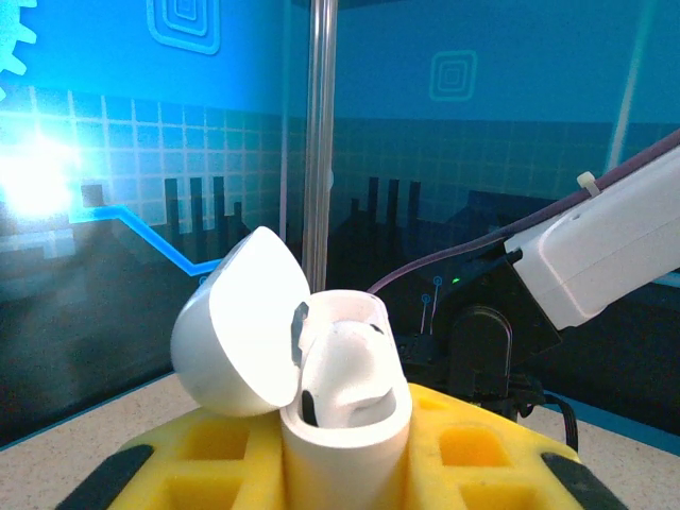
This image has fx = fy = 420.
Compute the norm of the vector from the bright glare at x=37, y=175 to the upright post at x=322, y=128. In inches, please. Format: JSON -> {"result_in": 18.8}
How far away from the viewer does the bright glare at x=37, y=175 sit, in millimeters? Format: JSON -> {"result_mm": 469}
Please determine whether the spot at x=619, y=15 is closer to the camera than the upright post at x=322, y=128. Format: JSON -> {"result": true}
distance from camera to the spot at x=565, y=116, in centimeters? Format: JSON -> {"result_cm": 57.8}
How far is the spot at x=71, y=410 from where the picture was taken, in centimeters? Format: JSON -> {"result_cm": 54.9}
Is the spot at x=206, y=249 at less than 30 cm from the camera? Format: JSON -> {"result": false}
